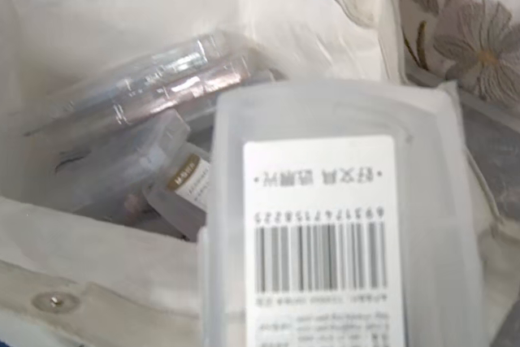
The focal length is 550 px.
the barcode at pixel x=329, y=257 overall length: 1.8 cm
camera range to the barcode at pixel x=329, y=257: 7.6 cm
